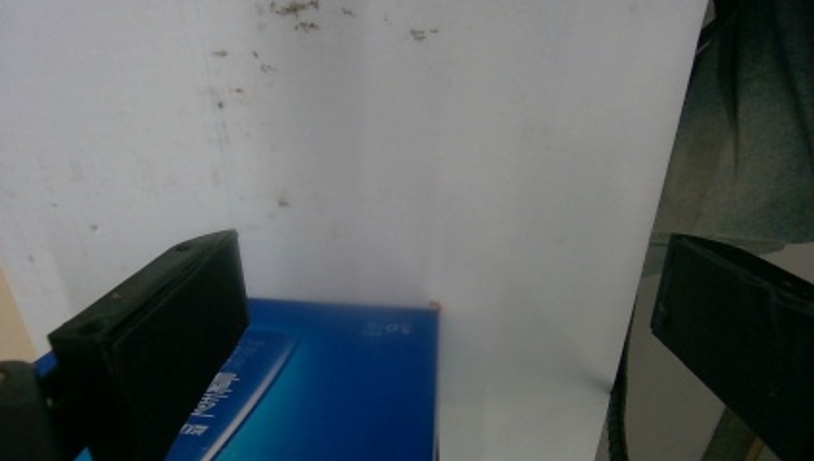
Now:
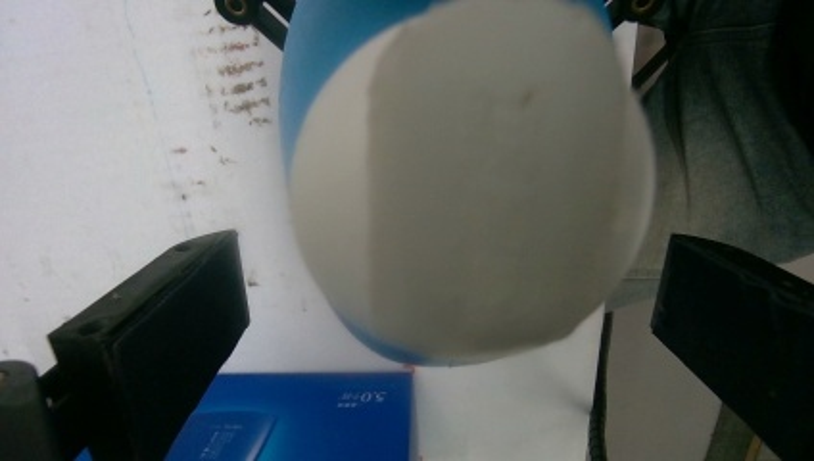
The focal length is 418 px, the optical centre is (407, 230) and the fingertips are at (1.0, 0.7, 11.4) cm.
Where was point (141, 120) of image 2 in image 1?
[183, 16]
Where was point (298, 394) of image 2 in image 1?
[322, 320]
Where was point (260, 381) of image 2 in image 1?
[283, 305]
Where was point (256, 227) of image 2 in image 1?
[292, 143]
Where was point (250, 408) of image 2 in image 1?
[274, 328]
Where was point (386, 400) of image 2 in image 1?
[411, 336]
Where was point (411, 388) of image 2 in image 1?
[437, 328]
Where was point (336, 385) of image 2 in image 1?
[361, 315]
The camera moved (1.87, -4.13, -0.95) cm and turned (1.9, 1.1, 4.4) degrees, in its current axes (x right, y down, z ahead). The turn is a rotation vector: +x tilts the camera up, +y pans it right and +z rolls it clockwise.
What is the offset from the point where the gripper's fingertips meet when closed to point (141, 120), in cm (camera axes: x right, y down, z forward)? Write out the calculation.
In image 1: (183, 16)
Lens distortion: small
Without the rotation = (183, 16) rotated by (-1.9, -1.1, -4.4) degrees = (161, 49)
Shift in y = 49 - 120 = -71 px
Pixels from centre = 49 - 230 = -181 px
Depth = (focal length · move down - pixels from centre · move ahead) / shift = (418 · (-4.13) - (-181) · (-0.95)) / (-71) = (-1726.34 - 171.95) / (-71) = -1898.29 / (-71) = 26.7 cm
Right of the camera ≈ -17.2 cm
Down from the camera ≈ -7.2 cm
Offset = (right, down, depth) - fingertips = (-17.2, -7.2, 26.7) - (1.0, 0.7, 11.4) = (-18.2, -7.9, 15.3) cm
Is that point where the fingertips would close? no
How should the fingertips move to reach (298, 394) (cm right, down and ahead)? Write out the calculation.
In image 1: (322, 320)
Lens distortion: small
Without the rotation = (322, 320) rotated by (-1.9, -1.1, -4.4) degrees = (321, 342)
Shift in y = 342 - 394 = -52 px
Pixels from centre = 342 - 230 = 112 px
Depth = (focal length · move down - pixels from centre · move ahead) / shift = (418 · (-4.13) - 112 · (-0.95)) / (-52) = (-1726.34 - (-106.4)) / (-52) = -1619.94 / (-52) = 31.2 cm
Right of the camera = (x - centre x) · depth / focal length = (298 - 407) · 31.2 / 418 = -8.1 cm
Down from the camera = (y - centre y) · depth / focal length = (394 - 230) · 31.2 / 418 = 12.2 cm
Offset = (right, down, depth) - fingertips = (-8.1, 12.2, 31.2) - (1.0, 0.7, 11.4) = (-9.1, 11.5, 19.8) cm
Is that point where the fingertips would close? no
